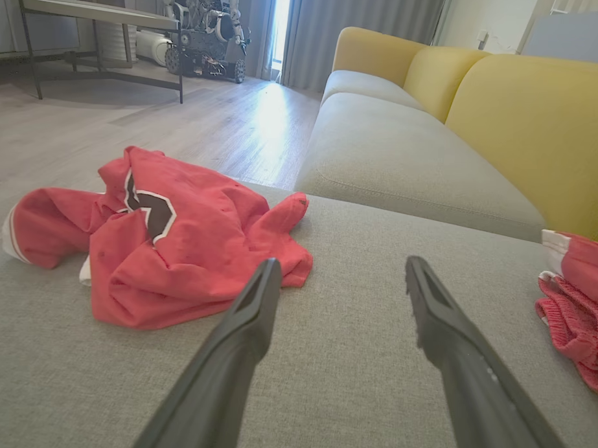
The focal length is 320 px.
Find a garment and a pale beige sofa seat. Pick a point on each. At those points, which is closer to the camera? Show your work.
Garment: at (177, 231), depth ~ 22.6 cm
Pale beige sofa seat: at (388, 162), depth ~ 70.4 cm
Comparison: 22.6 < 70.4
Closer to the camera: garment
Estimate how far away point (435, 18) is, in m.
3.14
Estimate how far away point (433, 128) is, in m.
1.16
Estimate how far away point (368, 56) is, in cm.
261.7
